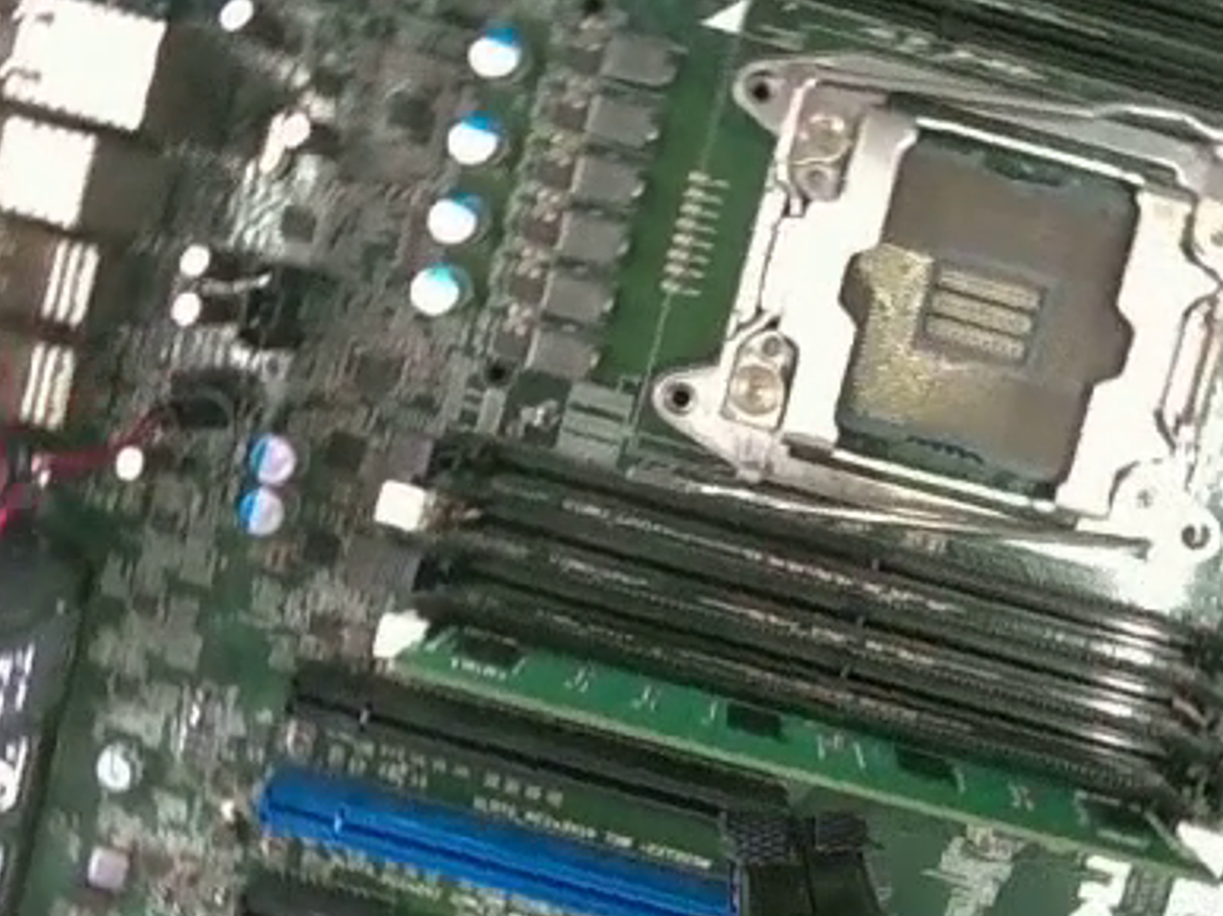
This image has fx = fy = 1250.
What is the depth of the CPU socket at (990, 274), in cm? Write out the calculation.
Actual span ≈ 7.6 cm
Opposite edges: (934, 523), (1032, 95)
Apparent span = √((1032 - 934)² + (523 - 95)²) = 439 px
Distance = focal length × actual span / apparent span = 1250 × 7.6 / 439 = 21.6 cm
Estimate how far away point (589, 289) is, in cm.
21.4
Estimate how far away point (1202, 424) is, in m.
0.216
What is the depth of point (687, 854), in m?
0.229
